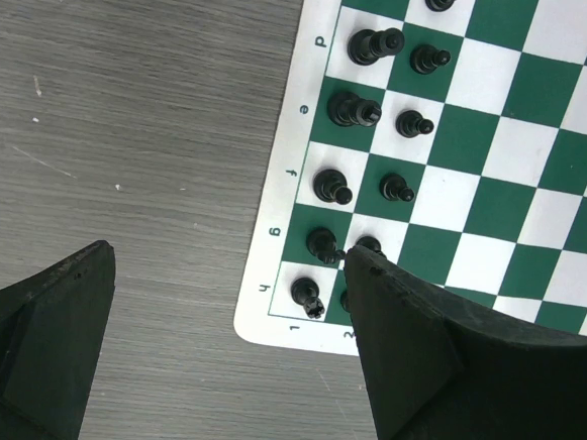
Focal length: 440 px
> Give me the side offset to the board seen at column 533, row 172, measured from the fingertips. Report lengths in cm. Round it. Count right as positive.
19
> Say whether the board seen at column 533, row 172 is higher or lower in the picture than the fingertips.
higher
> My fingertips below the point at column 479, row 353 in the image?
no
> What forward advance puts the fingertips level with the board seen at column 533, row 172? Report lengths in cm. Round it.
10
